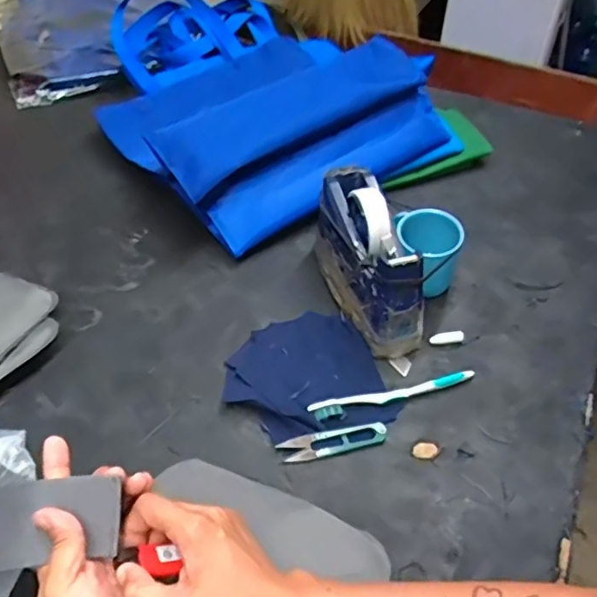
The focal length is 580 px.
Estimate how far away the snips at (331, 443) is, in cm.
55.2
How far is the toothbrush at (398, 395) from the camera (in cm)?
59.0
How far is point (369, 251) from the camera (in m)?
0.617
